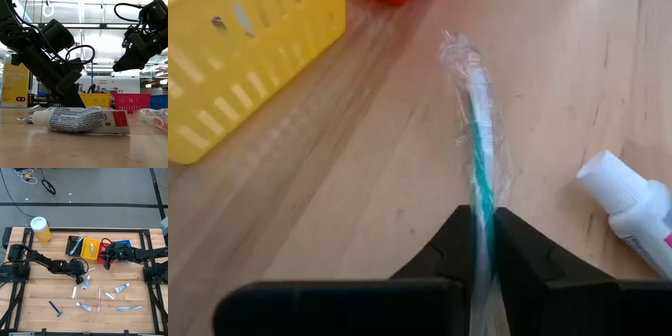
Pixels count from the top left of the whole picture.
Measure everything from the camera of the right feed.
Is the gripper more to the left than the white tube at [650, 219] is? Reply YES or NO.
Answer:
YES
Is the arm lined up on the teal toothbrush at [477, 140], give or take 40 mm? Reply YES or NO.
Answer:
YES
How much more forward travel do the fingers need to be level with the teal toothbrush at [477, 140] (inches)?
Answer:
About 0.7 in along the axis.
